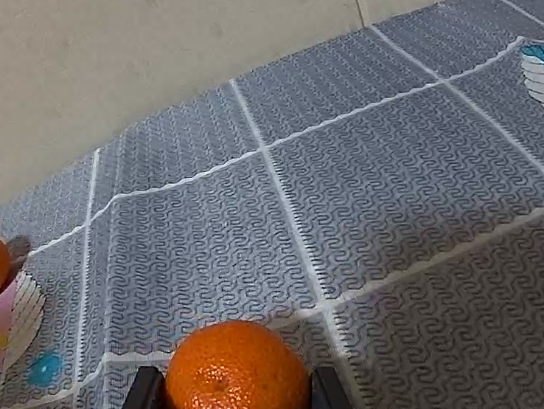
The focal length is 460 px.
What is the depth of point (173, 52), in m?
0.277
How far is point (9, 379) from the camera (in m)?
0.183
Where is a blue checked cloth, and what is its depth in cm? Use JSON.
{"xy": [466, 259], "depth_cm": 14.0}
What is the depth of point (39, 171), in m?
0.311
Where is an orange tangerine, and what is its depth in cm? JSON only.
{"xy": [238, 401], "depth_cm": 10.1}
